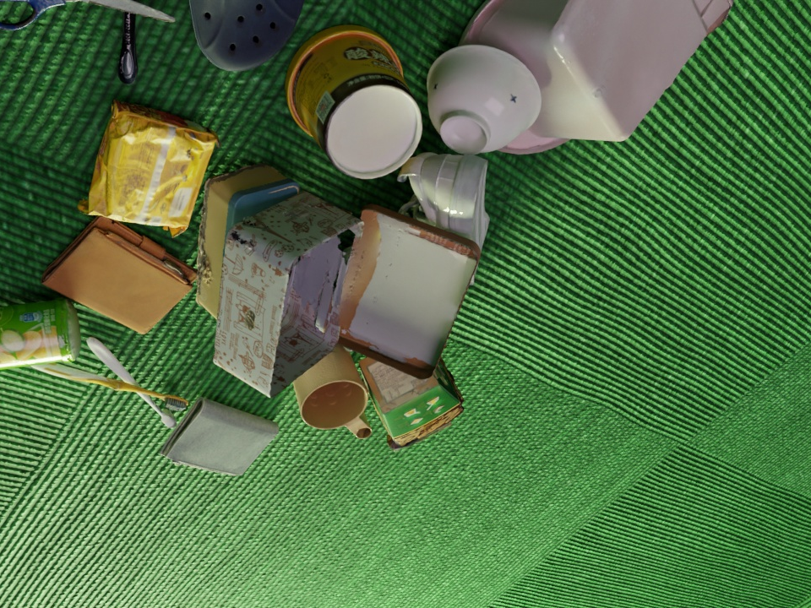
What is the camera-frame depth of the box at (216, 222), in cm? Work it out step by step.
Opposite edges: (279, 172), (196, 301)
Physical size across the view ≈ 16.2 cm
Size in the image = √((279 - 196)² + (301 - 172)²) = 153 px
Focal length ≈ 780 px
Distance from the camera = focal length · physical size / size in the image = 780 · 16.2 / 153 = 82.6 cm
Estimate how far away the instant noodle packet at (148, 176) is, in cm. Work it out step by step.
Opposite edges: (164, 111), (126, 223)
Physical size across the view ≈ 11.6 cm
Size in the image = √((164 - 126)² + (223 - 111)²) = 118 px
Distance from the camera = focal length · physical size / size in the image = 780 · 11.6 / 118 = 76.7 cm
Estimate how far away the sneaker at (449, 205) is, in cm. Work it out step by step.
Opposite edges: (477, 155), (477, 246)
Physical size across the view ≈ 9.9 cm
Size in the image = 246 - 155 = 91 px
Distance from the camera = focal length · physical size / size in the image = 780 · 9.9 / 91 = 84.9 cm
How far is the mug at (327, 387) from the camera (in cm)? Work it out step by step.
Opposite edges: (336, 346), (335, 428)
Physical size across the view ≈ 10.3 cm
Size in the image = √((336 - 335)² + (428 - 346)²) = 82 px
Distance from the camera = focal length · physical size / size in the image = 780 · 10.3 / 82 = 98.0 cm
